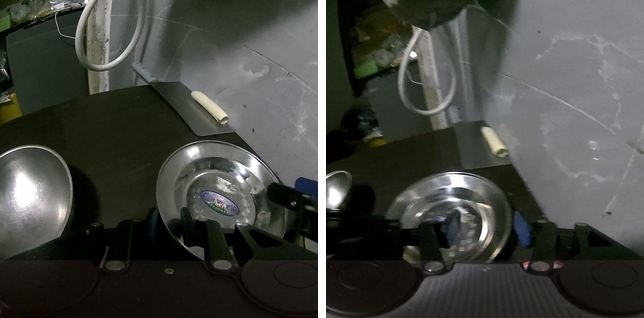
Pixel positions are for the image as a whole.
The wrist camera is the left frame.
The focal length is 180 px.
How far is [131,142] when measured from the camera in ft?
0.874

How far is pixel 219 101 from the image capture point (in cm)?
33.3

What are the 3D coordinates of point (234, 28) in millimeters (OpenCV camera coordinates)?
(126, -229, 236)

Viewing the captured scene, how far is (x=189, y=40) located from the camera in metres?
0.336

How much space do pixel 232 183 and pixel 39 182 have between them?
9.31 inches

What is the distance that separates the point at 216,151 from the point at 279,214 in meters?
0.110

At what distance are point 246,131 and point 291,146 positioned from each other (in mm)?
91

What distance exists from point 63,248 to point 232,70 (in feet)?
1.113

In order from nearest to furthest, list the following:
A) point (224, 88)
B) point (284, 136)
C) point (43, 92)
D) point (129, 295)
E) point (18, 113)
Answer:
point (129, 295) < point (284, 136) < point (224, 88) < point (43, 92) < point (18, 113)

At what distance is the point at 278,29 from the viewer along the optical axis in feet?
0.565

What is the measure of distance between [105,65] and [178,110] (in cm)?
27.8

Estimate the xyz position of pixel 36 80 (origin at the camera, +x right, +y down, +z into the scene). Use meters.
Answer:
(-0.611, -0.394, 0.692)

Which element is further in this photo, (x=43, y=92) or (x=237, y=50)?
(x=43, y=92)

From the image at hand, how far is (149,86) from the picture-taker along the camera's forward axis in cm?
38.7

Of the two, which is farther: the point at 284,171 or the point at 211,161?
the point at 284,171

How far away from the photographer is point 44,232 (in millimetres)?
157

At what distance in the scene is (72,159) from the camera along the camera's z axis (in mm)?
233

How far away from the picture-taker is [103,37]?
1.488ft

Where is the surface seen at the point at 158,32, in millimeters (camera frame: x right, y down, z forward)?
(-6, -343, 408)

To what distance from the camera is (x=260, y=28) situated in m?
0.196

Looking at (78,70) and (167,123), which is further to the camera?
(78,70)

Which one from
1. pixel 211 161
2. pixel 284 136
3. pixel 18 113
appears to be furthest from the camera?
pixel 18 113

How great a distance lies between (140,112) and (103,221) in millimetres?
207
